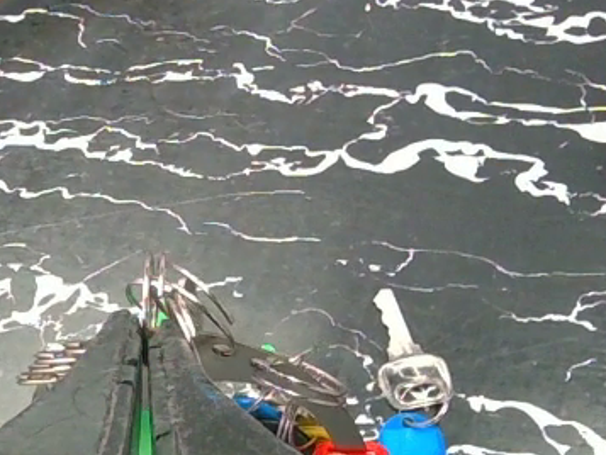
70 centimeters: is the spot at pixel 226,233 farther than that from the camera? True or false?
False.
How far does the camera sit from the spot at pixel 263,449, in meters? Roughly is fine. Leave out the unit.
0.08
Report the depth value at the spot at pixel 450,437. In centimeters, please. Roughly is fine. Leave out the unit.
27
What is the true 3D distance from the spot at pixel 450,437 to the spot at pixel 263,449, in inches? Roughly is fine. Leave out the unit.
8
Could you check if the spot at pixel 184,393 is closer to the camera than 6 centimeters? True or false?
False.
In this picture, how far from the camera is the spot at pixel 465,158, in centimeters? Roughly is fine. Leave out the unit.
35
